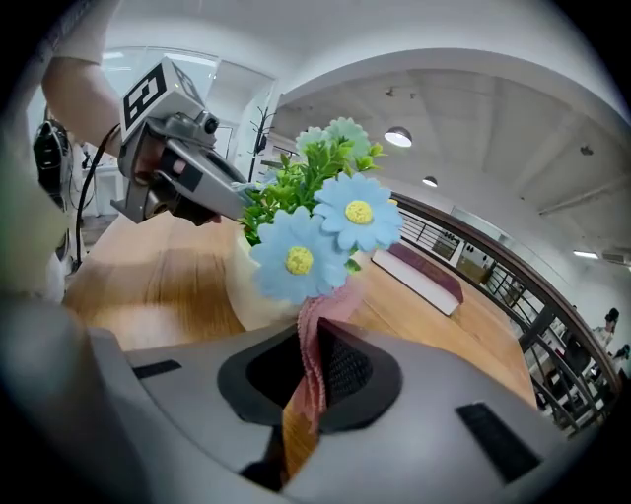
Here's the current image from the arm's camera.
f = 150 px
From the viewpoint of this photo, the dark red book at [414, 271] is 28.2 centimetres away.
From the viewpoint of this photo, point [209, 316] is 12.2 centimetres away.
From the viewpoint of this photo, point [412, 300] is 25.2 centimetres away.
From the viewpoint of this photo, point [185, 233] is 22.0 centimetres away.
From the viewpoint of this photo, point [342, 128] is 8.9 centimetres away.
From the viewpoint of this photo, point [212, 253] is 20.2 centimetres away.
